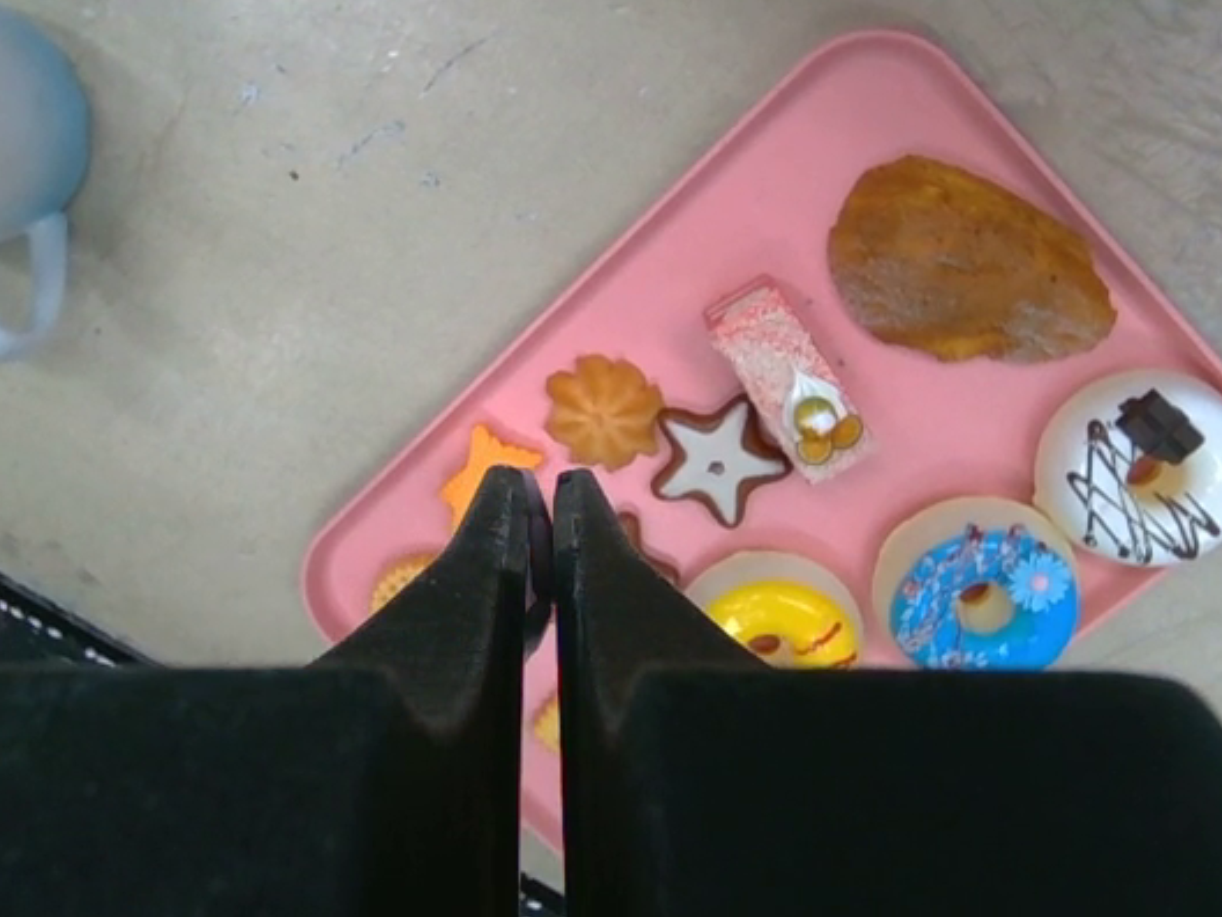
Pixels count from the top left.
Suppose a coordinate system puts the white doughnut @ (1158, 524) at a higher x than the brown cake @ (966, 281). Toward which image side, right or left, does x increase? right
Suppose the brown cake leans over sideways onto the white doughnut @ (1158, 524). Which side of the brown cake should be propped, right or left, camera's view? right
